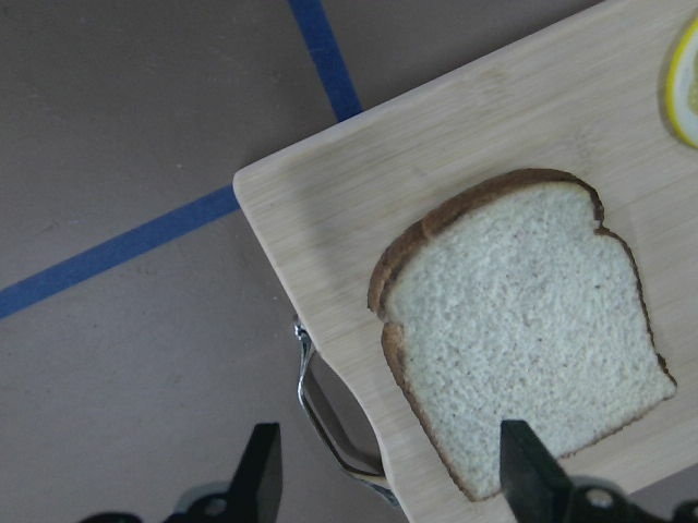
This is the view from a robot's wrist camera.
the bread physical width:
102 millimetres
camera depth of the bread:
196 millimetres
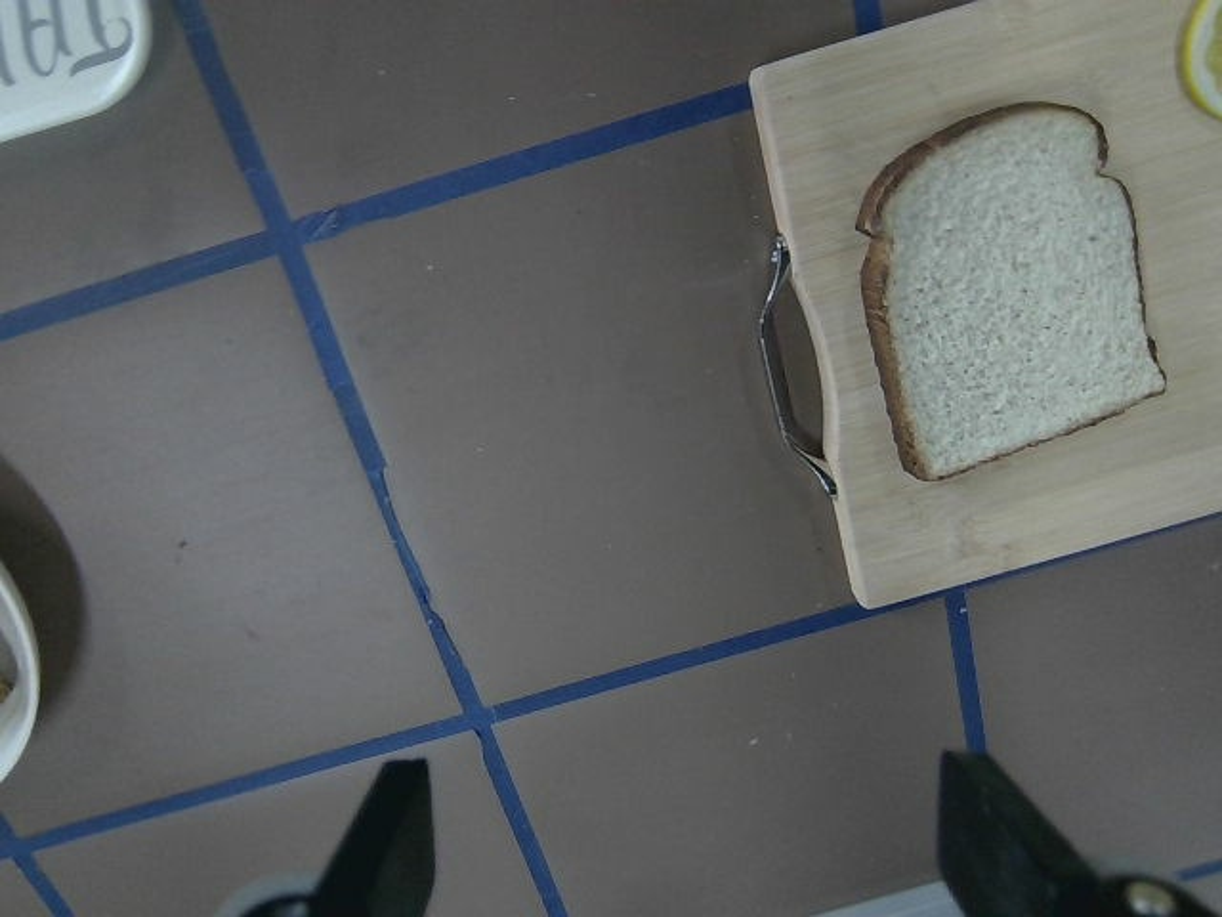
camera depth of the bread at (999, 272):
344 millimetres
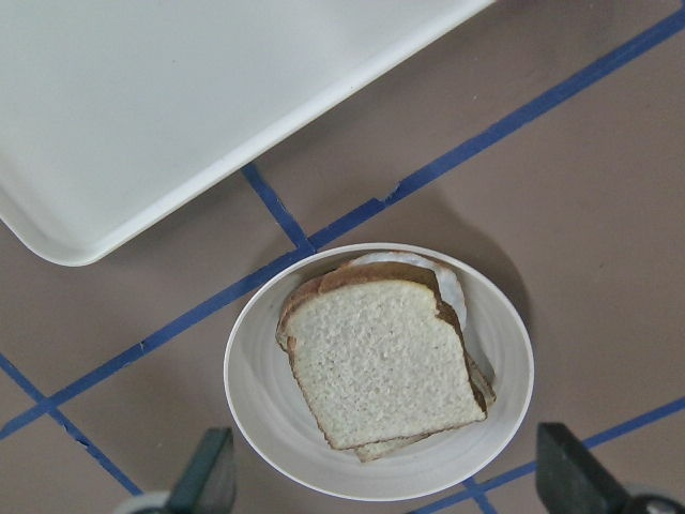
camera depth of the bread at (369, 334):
282 millimetres
